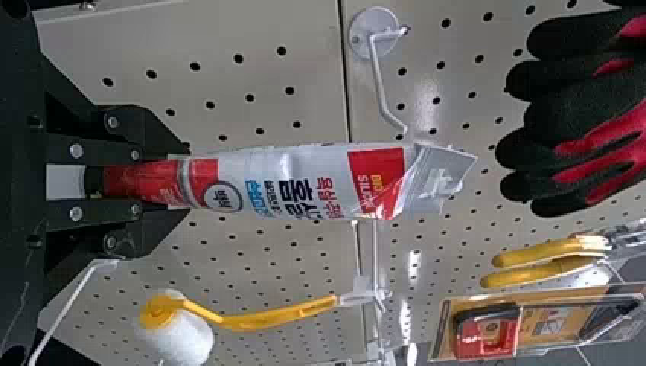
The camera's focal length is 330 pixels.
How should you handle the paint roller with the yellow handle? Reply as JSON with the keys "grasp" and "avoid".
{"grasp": "the yellow handle", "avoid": "squashing the soft white roller"}
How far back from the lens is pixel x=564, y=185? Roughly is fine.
Approximately 16 centimeters.
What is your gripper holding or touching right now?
The red end of a silicone tube
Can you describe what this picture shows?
A robot gripper is at a pegboard display hung with tools and supplies, including a silicone tube, a small paint roller, black-and-red gloves and packaged items.
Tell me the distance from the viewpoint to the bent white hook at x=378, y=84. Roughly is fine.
Approximately 17 centimeters.
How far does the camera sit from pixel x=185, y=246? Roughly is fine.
Roughly 33 centimeters from the viewpoint.
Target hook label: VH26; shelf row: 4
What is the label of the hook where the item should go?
VH26
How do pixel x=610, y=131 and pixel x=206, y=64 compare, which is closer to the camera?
Pixel x=610, y=131 is closer.
